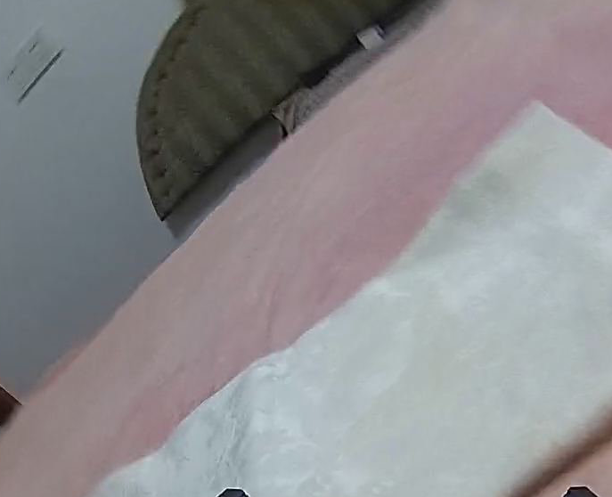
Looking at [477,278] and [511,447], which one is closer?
[511,447]

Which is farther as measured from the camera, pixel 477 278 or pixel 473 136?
pixel 473 136

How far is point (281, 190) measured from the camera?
662 millimetres

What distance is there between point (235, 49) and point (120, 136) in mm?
361

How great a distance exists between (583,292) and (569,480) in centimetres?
6.3

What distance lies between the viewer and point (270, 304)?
0.42 metres

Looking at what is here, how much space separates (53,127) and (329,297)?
147.2 cm

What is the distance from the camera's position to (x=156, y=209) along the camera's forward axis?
1654 mm

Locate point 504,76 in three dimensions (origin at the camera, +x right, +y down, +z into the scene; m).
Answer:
(0.131, -0.121, 0.431)

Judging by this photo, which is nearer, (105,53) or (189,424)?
(189,424)

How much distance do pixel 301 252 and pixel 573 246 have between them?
26.2 cm

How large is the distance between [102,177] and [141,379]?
1.22 metres

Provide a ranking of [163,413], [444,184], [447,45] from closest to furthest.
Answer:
1. [444,184]
2. [163,413]
3. [447,45]

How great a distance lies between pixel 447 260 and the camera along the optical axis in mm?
271

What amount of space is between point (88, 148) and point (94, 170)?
0.06 metres

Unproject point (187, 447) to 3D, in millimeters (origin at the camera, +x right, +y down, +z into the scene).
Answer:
(-65, 103, 340)

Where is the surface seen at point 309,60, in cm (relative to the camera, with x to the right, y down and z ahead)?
(-0.1, -44.7, 153.8)

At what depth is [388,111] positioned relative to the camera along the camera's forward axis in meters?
0.59

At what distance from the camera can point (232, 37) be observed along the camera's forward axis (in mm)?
1525

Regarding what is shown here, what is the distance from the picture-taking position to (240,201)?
2.626ft

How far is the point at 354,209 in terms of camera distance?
43.9 centimetres

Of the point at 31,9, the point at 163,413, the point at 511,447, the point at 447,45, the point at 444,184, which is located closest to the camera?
the point at 511,447

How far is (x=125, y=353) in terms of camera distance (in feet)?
2.18
